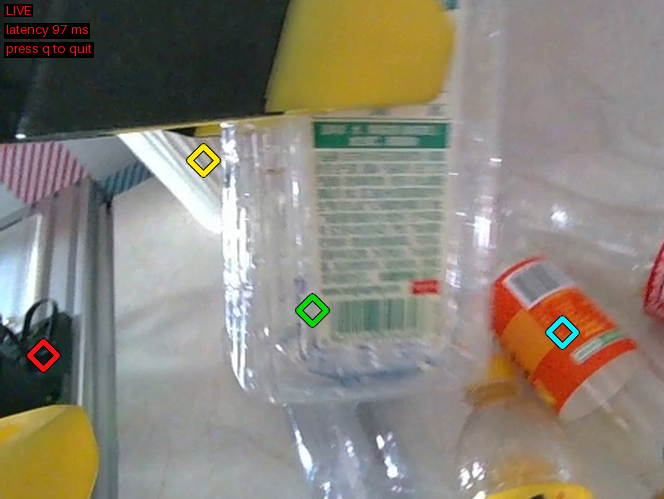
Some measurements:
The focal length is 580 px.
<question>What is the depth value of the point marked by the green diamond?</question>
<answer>about 120 millimeters</answer>
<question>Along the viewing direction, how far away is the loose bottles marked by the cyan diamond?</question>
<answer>about 301 millimeters</answer>
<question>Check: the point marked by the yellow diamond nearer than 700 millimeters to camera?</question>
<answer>yes</answer>
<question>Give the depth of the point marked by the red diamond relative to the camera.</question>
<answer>about 500 millimeters</answer>
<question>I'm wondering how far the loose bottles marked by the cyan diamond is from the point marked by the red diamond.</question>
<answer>about 416 millimeters</answer>
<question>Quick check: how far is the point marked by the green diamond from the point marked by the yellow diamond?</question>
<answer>about 353 millimeters</answer>
